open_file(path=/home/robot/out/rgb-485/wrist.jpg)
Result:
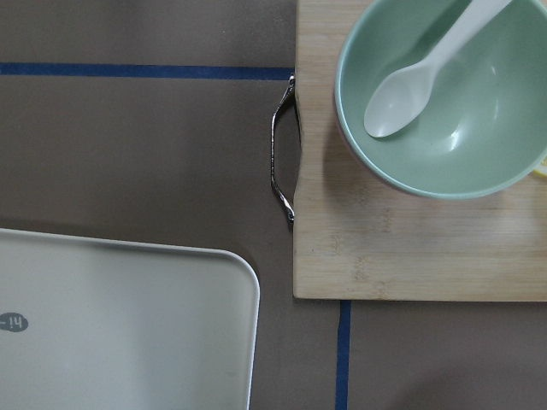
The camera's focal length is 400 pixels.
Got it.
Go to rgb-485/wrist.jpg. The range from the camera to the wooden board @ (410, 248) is 31.3 centimetres.
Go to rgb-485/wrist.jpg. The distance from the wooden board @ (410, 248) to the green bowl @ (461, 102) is 11.5 centimetres.
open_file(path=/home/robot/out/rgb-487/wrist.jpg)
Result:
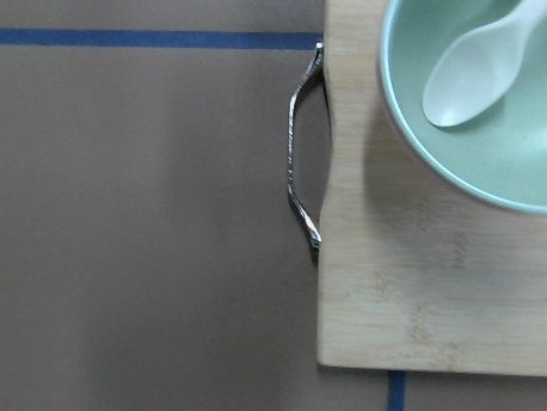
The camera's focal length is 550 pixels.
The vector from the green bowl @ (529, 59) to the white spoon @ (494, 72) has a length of 2.9 centimetres.
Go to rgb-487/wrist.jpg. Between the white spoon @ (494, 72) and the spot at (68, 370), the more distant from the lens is the spot at (68, 370).
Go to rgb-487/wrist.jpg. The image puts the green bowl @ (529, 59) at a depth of 27.4 centimetres.
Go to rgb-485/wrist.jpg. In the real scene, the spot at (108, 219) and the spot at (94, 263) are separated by 3.8 centimetres, point to point.
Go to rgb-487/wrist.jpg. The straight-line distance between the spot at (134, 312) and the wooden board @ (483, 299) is 19.1 centimetres.
